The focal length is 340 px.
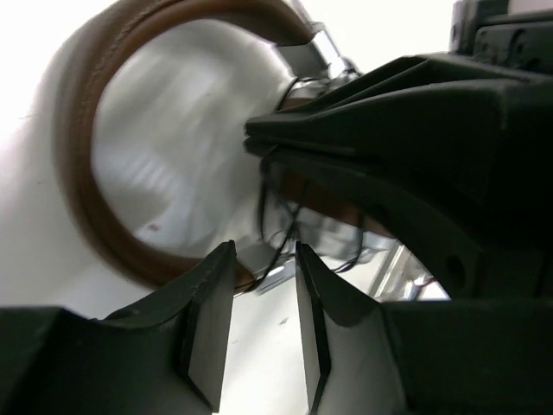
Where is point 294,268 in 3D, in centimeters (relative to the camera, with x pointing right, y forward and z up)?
(0.8, 18.9, -3.4)

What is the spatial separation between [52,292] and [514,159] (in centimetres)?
16.5

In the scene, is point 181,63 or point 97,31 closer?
point 97,31

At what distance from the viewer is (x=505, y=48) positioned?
80mm

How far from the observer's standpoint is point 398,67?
13.2 cm

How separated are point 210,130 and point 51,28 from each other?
7.8 centimetres

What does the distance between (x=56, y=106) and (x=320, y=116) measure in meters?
0.100

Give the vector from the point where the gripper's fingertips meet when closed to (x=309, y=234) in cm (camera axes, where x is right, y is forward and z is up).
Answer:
(2.3, 4.0, 0.4)

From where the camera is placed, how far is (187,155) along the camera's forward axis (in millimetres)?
173

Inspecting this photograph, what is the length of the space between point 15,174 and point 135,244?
1.93 inches

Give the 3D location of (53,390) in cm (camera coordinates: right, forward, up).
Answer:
(-2.6, 3.9, -2.1)

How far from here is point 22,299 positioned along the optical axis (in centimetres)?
13.3

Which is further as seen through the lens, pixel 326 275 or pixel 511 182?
pixel 326 275

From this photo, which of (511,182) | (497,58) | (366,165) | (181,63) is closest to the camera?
(511,182)

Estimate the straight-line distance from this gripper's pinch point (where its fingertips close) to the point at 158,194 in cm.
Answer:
6.1

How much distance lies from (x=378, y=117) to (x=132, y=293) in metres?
0.141

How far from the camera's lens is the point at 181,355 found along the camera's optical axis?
0.248 ft

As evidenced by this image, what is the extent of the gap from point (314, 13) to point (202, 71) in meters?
0.097

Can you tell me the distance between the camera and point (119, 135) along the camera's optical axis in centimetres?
14.7

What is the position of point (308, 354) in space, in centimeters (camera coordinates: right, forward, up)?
(0.9, 10.7, -4.6)

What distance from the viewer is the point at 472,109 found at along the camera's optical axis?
0.213 ft

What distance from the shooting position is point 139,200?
0.160m

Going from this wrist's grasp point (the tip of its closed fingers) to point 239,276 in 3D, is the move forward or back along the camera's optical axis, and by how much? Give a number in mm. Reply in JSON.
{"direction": "forward", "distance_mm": 25}

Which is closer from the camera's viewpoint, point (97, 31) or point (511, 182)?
point (511, 182)

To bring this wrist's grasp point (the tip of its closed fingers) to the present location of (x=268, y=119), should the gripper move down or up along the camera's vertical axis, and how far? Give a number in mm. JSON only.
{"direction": "up", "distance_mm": 56}

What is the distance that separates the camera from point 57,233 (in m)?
0.137

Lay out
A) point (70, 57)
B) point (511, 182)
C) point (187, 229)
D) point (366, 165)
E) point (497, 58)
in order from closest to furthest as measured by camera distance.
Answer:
1. point (511, 182)
2. point (497, 58)
3. point (366, 165)
4. point (70, 57)
5. point (187, 229)
